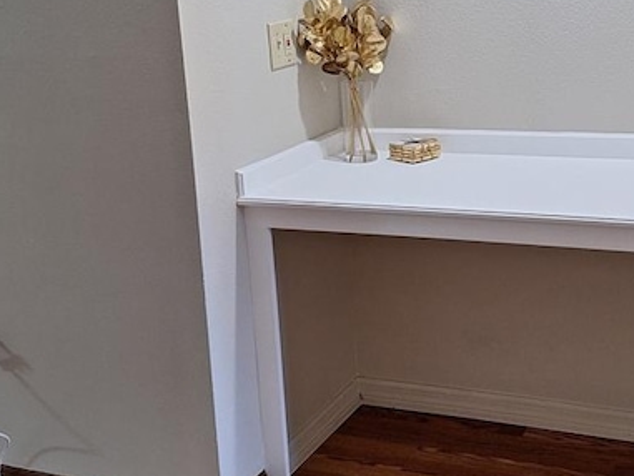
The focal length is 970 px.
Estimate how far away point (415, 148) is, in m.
2.518
